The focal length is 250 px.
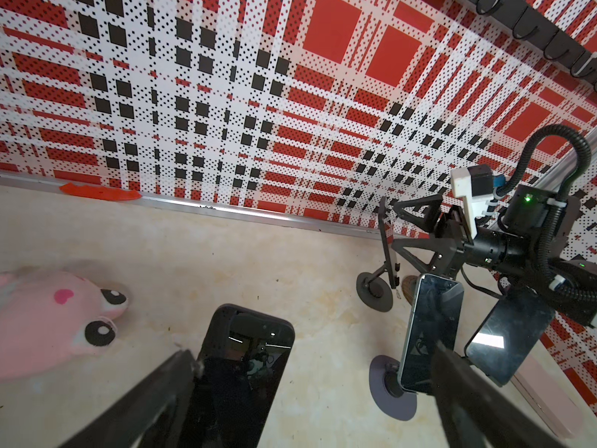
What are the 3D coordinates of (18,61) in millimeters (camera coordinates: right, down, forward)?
(-374, -203, 356)

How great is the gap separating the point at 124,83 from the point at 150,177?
166 millimetres

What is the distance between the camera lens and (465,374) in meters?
0.076

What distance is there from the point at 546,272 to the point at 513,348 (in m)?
0.150

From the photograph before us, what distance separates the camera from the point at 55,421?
26.4 cm

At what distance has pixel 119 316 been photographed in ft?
1.120

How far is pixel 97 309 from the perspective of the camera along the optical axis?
0.958 feet

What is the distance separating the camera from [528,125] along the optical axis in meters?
0.524

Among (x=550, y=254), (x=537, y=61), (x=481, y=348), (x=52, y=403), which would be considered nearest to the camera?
(x=52, y=403)

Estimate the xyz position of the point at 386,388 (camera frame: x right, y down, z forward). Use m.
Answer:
(0.137, 0.237, 0.383)

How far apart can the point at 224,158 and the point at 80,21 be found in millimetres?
248

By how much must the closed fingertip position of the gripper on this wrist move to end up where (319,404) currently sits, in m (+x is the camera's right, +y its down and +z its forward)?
(0.024, 0.179, 0.249)

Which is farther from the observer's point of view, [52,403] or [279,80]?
[279,80]

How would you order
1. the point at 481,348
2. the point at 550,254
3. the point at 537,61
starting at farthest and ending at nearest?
the point at 537,61 → the point at 481,348 → the point at 550,254

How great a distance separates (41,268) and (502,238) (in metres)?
0.636

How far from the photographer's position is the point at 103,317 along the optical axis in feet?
0.970

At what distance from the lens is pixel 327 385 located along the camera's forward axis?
0.363m

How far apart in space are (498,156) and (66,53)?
82.9 cm

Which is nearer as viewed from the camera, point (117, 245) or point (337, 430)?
point (337, 430)

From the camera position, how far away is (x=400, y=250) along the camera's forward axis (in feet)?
1.183

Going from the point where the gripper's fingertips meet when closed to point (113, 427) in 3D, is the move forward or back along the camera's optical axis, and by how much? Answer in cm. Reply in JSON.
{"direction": "back", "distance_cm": 3.4}

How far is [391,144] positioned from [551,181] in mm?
463

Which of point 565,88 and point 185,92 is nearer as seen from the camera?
point 185,92

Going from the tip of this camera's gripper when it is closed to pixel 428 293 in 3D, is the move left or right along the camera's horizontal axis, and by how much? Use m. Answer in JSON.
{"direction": "right", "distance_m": 0.176}

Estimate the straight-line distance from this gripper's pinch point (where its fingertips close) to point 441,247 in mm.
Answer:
301

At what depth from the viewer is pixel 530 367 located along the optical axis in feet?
1.526

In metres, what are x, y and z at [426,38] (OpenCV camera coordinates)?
(0.207, -0.280, 0.391)
